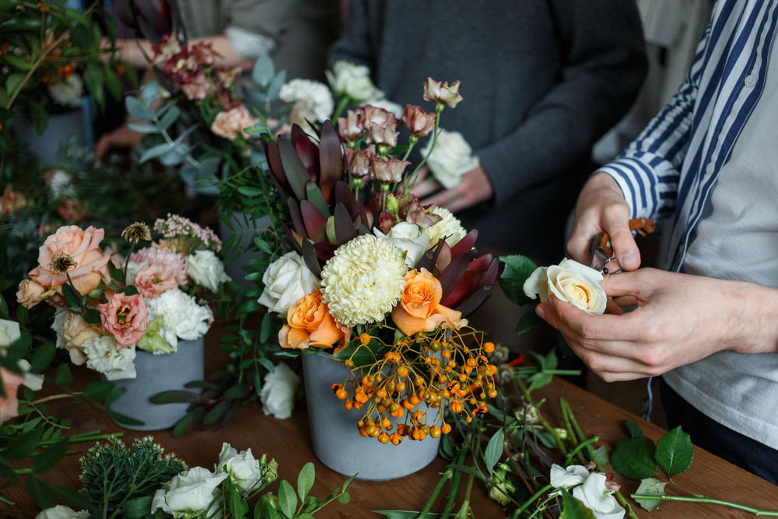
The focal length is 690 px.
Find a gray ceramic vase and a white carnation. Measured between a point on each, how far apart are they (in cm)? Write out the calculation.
Gray ceramic vase: at (346, 434), depth ≈ 80.3 cm
White carnation: at (180, 313), depth ≈ 84.6 cm
Difference in the image plane ≈ 24.8 cm
Depth difference = 84.6 − 80.3 = 4.3 cm
Straight-line distance = √(difference in the image plane² + depth difference²) = √(24.8² + 4.3²) = 25.2 cm
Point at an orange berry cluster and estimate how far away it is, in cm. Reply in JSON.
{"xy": [419, 384], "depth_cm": 70.0}
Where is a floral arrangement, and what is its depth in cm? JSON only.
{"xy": [380, 275], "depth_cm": 68.2}
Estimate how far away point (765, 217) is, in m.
0.839
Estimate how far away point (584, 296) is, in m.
0.721
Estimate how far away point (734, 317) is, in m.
0.753
